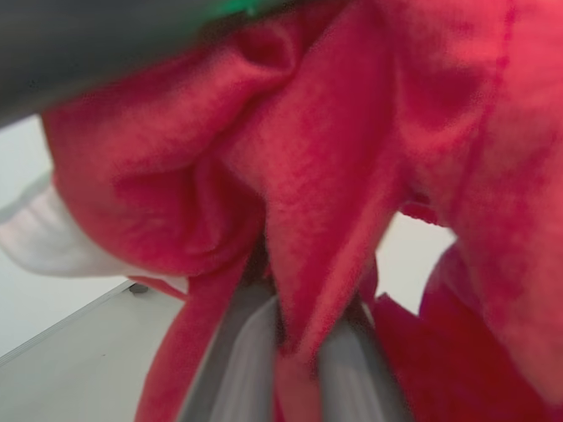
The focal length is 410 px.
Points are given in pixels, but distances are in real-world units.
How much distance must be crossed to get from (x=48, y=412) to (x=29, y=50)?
801 mm

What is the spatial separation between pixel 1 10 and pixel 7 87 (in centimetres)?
1.1

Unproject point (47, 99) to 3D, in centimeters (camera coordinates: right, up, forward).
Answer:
(-3.6, 1.7, 6.1)

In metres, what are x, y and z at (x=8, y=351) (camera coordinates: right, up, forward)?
(-0.454, -0.234, 0.680)

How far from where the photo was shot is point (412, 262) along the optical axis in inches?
28.48

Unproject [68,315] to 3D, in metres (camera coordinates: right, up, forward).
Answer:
(-0.393, -0.193, 0.758)

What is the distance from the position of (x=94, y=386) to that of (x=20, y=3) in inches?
31.74

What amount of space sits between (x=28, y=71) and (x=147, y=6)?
20mm

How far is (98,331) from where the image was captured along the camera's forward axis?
845mm

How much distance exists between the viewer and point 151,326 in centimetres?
85.0

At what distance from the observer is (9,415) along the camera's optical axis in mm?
680

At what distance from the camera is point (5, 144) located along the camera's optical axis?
58.2cm

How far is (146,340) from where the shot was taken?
81.8 centimetres

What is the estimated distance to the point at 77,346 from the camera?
811 mm

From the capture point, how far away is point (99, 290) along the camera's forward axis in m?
0.797

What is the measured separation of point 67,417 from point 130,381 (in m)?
0.109

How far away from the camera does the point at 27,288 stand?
674 mm
